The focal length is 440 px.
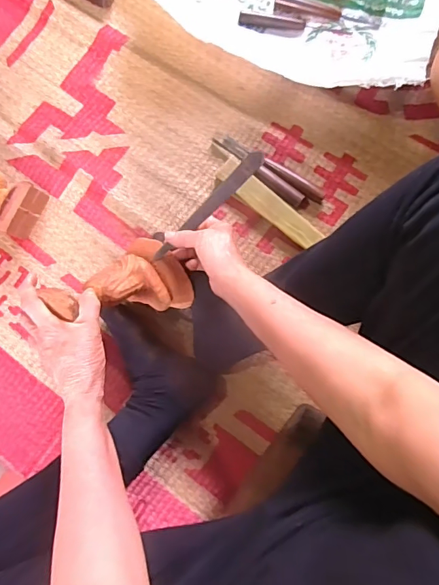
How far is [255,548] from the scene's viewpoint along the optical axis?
1.401ft

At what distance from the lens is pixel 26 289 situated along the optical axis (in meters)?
0.488

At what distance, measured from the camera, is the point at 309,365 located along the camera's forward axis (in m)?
0.418

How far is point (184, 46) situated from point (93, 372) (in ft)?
1.731

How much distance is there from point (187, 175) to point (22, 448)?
0.475 m

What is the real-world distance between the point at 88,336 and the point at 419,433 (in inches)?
12.15

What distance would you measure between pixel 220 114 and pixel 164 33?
179mm

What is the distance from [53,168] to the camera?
0.674 metres

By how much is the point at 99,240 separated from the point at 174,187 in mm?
142

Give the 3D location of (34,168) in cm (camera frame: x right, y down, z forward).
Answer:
(-29.7, -19.9, 67.0)

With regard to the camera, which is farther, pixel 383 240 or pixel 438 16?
pixel 438 16

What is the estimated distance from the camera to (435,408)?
32.8 centimetres

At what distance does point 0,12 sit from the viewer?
67.0cm

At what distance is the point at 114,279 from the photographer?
536 mm

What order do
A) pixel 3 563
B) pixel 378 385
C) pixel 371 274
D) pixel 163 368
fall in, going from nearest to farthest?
pixel 378 385 → pixel 371 274 → pixel 3 563 → pixel 163 368

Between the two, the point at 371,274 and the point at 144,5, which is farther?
the point at 144,5

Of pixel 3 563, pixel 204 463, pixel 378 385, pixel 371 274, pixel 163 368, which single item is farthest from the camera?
pixel 204 463

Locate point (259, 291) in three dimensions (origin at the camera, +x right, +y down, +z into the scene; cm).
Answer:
(4.1, -0.5, 48.2)

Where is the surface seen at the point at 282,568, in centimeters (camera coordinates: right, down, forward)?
(4.6, 20.6, 37.6)

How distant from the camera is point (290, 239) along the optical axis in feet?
2.161

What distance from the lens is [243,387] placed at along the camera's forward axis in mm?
662

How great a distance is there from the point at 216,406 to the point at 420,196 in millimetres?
417

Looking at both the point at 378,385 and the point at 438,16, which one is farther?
the point at 438,16
